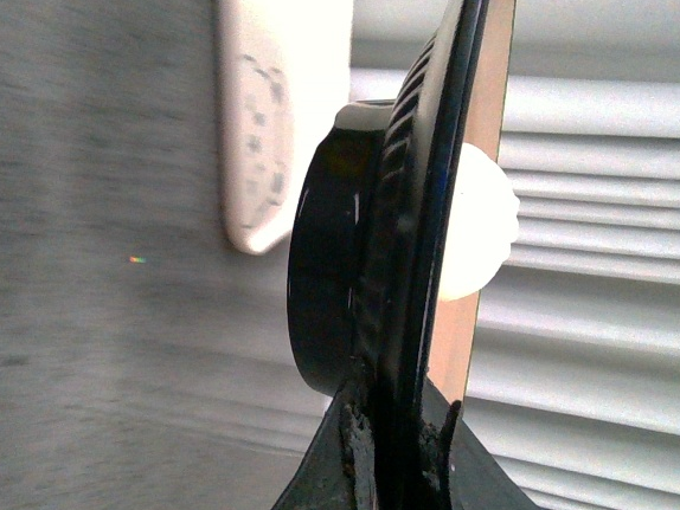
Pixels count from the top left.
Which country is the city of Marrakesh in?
Marrakesh is in Morocco.
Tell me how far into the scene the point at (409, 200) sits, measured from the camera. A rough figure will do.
8 centimeters
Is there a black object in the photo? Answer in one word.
Yes
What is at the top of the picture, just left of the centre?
It is a pale, pinkish-white object with a rounded corner and small grey marks on its surface.
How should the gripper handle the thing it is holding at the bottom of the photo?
Keep a firm, steady grip on its edge and lower it gently so that it doesn't twist or slip.
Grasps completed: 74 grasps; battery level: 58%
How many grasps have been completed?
74 grasps have been completed.
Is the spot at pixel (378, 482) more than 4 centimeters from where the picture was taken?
yep
